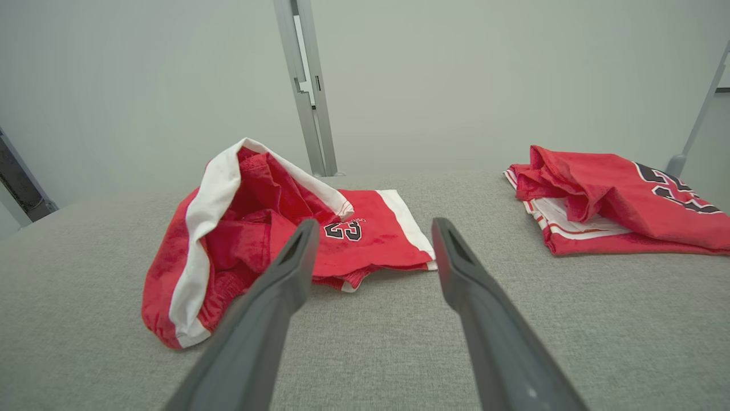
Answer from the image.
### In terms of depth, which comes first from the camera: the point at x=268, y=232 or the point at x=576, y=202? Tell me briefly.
It's the point at x=268, y=232.

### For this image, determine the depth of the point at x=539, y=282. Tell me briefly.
It's about 241 millimetres away.

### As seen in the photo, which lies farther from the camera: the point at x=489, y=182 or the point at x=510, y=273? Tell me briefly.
The point at x=489, y=182 is the farther one.

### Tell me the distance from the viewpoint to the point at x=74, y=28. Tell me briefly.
It's 672 millimetres away.

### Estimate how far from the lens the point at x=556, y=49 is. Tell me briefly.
Roughly 627 millimetres from the viewpoint.

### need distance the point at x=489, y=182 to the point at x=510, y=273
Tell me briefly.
Approximately 192 millimetres.

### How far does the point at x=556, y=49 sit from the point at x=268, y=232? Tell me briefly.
approx 752 millimetres

